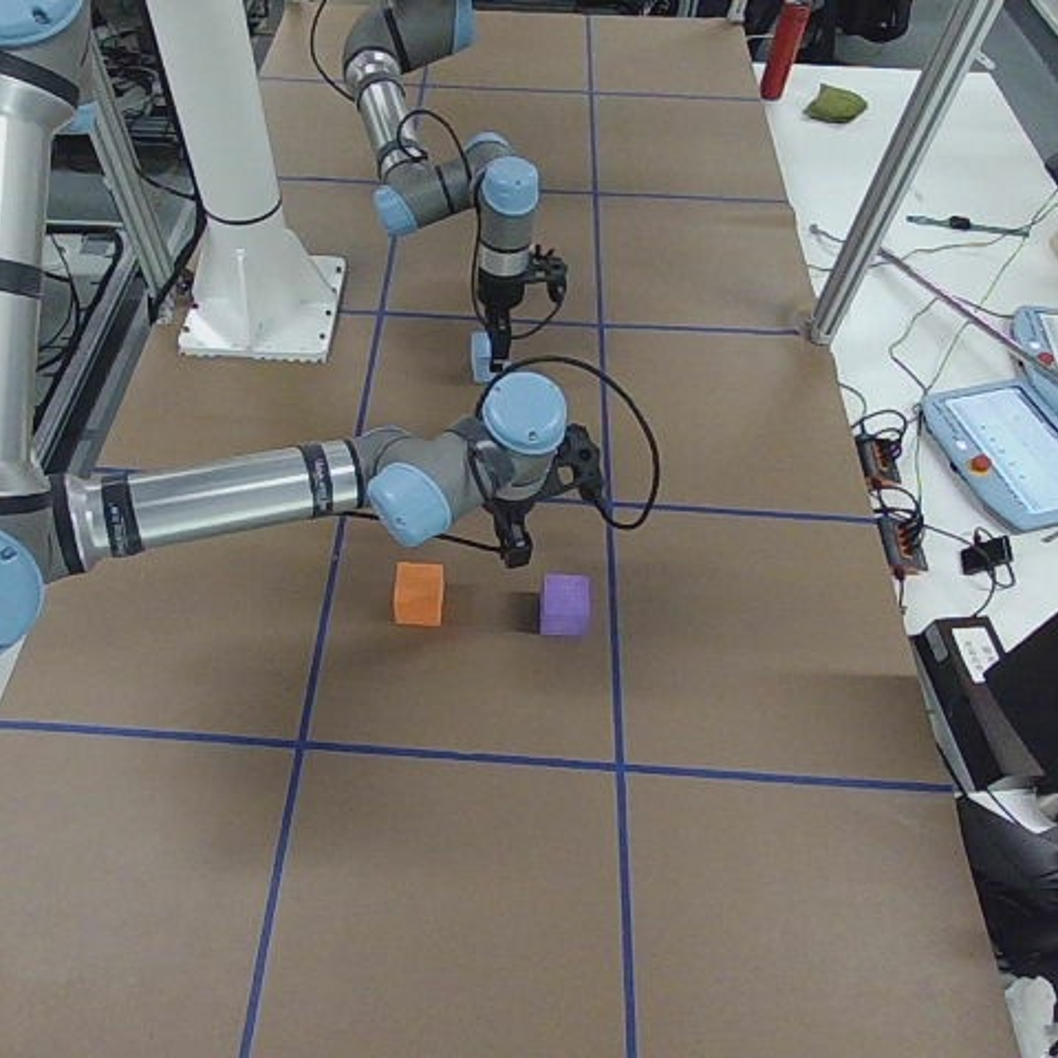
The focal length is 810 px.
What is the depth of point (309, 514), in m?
0.821
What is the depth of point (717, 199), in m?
1.681
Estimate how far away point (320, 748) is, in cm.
101.8
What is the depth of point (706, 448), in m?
1.299
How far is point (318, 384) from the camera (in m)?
1.371
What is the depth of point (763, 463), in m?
1.277
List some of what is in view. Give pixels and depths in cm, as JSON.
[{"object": "aluminium frame post", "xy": [953, 62], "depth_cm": 103.6}, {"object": "red bottle", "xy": [790, 34], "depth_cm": 197.0}, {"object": "green bean bag", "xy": [832, 104], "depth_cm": 204.3}]
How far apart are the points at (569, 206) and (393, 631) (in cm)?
101.7
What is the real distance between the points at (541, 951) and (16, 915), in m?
0.586
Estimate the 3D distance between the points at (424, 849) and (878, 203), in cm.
111.2
